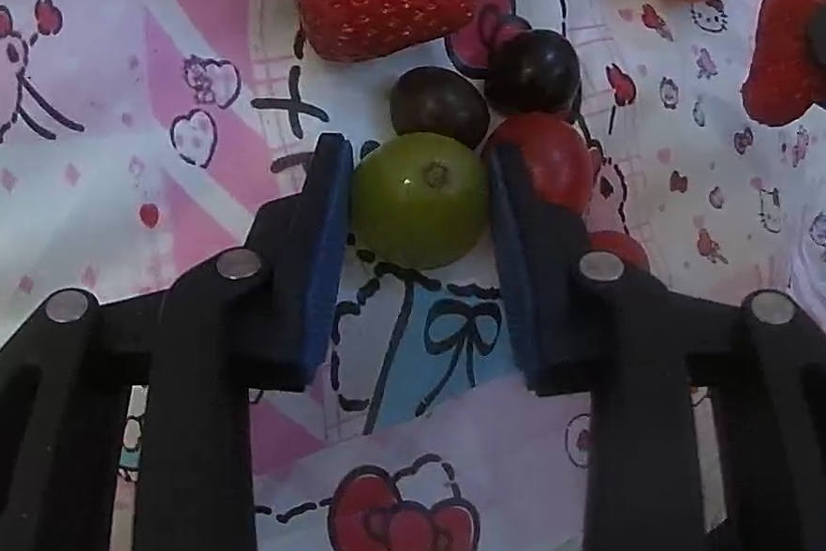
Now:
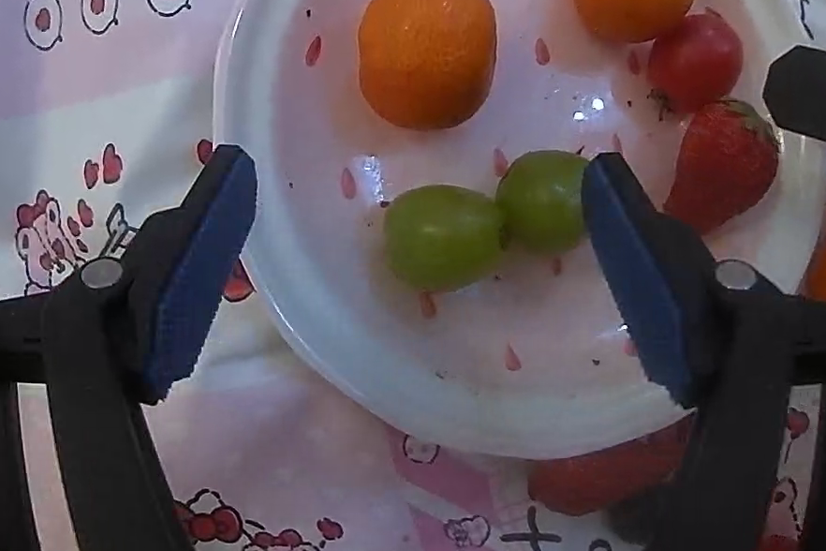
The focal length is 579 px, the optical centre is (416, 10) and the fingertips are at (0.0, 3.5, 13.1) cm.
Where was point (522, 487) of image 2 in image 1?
[288, 31]
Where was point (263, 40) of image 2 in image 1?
out of view
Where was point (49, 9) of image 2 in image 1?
out of view
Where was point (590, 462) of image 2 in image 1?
out of view
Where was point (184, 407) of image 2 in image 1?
out of view
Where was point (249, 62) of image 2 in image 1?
out of view
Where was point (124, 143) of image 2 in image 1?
out of view
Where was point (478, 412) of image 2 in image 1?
out of view
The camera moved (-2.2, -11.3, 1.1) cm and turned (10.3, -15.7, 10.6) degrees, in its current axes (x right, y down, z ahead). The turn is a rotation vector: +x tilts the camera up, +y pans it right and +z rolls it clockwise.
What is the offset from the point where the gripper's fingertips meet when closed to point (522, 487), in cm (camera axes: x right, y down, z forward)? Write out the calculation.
Same point in image 1: (288, 31)
Lens distortion: too large to triangulate
Estimated depth ≈ 12.9 cm
Right of the camera ≈ 3.2 cm
Down from the camera ≈ 14.5 cm
From the fingertips = (right, down, depth) - fingertips = (3.2, 14.5, 12.9) - (0.0, 3.5, 13.1) = (3.2, 11.0, -0.2) cm
Between the fingers? no
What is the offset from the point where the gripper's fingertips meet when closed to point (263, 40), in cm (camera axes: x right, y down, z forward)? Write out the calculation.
Same point in image 1: out of view, so can't triangulate
Estimated depth ≈ 15.5 cm
Right of the camera = (x - centre x) · depth / focal length = (263 - 416) · 15.5 / 579 = -4.1 cm
Down from the camera = (y - centre y) · depth / focal length = (40 - 10) · 15.5 / 579 = 0.8 cm
From the fingertips = (right, down, depth) - fingertips = (-4.1, 0.8, 15.5) - (0.0, 3.5, 13.1) = (-4.1, -2.7, 2.4) cm
Between the fingers? no
